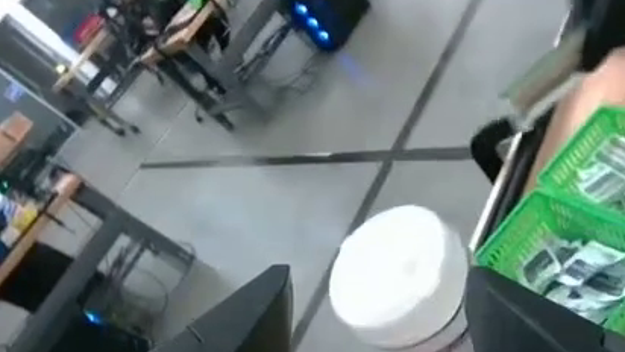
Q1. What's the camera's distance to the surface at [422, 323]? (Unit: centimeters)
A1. 32 centimeters

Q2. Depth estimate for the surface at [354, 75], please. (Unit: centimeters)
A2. 323 centimeters

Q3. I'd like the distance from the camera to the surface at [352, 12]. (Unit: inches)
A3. 144 inches

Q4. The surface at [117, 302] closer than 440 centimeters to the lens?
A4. Yes

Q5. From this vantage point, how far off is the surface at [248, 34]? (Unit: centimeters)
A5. 363 centimeters

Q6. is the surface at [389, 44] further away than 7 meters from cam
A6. No

